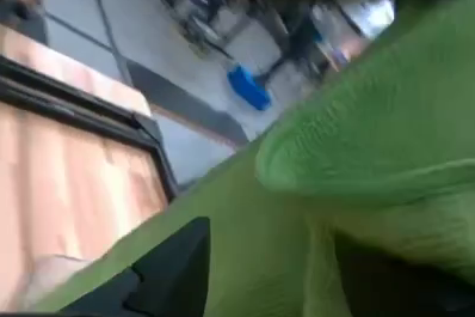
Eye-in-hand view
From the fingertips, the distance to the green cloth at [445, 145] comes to 5 cm.
